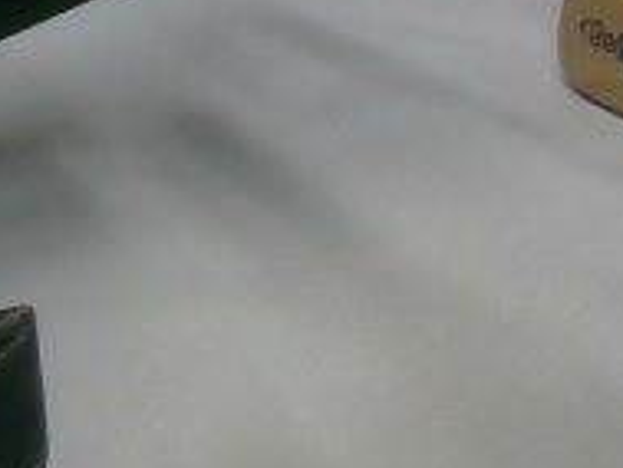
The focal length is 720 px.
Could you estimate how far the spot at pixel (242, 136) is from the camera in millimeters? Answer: about 332 millimeters
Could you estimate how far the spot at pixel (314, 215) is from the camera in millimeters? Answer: about 278 millimeters
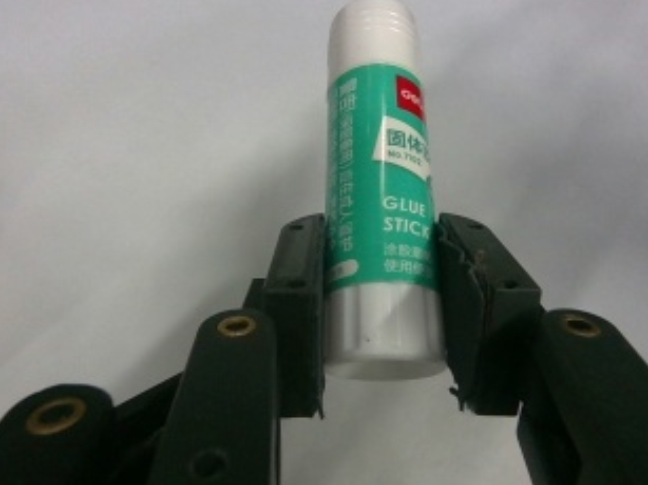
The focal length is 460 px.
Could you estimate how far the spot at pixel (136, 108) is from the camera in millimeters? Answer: about 204 millimeters
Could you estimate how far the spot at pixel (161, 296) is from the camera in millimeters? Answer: about 164 millimeters
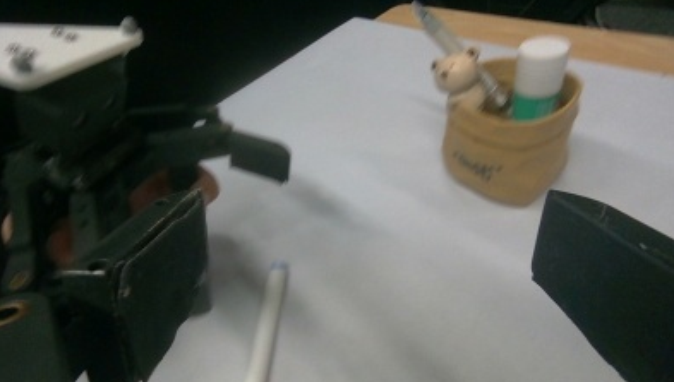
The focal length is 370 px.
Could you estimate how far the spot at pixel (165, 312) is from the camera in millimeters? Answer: about 71 millimeters
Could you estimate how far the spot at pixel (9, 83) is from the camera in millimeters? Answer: about 144 millimeters
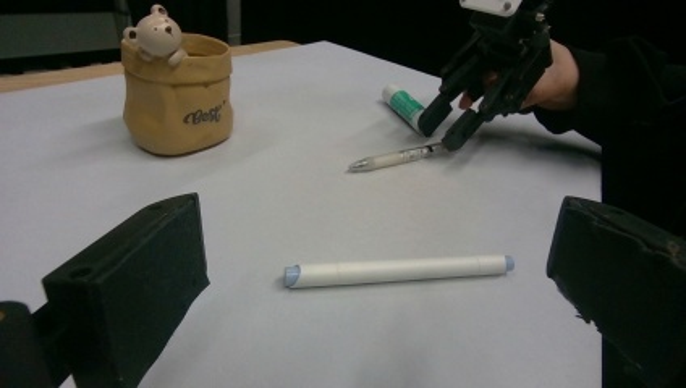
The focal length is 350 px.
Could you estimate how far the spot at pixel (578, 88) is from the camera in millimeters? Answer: about 351 millimeters
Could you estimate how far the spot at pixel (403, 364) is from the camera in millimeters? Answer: about 168 millimeters
